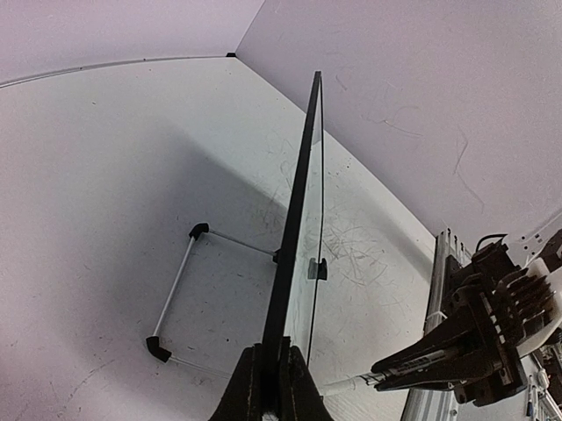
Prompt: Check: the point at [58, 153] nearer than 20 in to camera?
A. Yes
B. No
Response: A. Yes

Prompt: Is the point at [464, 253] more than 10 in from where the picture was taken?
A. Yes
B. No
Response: A. Yes

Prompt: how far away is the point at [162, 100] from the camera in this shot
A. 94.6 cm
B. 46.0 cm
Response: B. 46.0 cm

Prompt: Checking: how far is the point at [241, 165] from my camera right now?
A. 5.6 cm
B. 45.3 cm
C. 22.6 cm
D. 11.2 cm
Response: B. 45.3 cm

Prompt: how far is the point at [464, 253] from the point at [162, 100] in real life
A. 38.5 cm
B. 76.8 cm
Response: B. 76.8 cm

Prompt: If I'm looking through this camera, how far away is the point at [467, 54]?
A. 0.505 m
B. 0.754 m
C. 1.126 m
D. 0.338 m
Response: A. 0.505 m

